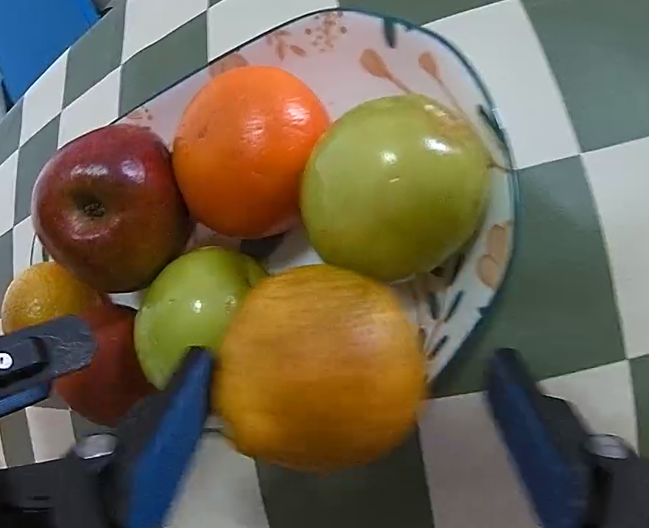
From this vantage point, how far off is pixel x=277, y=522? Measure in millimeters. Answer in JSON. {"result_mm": 187}
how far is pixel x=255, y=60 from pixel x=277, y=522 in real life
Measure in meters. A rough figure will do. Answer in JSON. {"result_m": 0.21}
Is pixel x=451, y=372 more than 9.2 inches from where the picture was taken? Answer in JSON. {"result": false}
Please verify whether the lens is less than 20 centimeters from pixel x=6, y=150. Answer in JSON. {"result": false}
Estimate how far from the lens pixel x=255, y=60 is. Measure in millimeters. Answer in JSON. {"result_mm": 181}
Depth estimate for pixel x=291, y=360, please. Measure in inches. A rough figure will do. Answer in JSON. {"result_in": 4}
